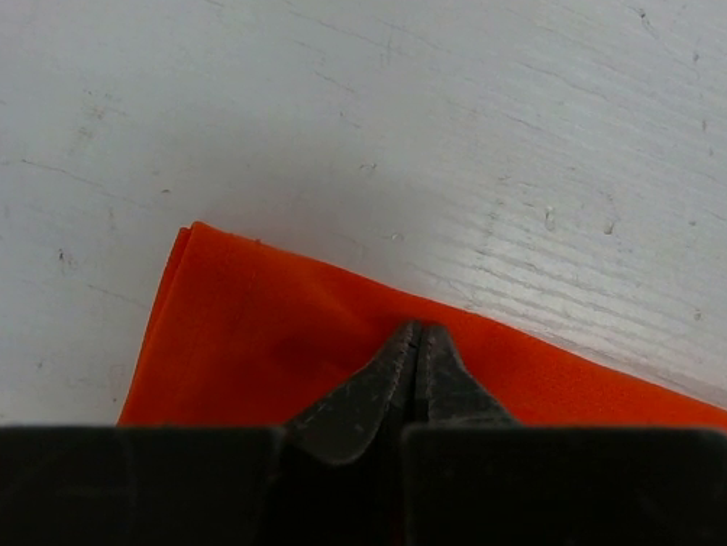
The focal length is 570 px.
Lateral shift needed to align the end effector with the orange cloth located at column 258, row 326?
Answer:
4.2cm to the left.
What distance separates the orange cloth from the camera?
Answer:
Roughly 14.7cm.
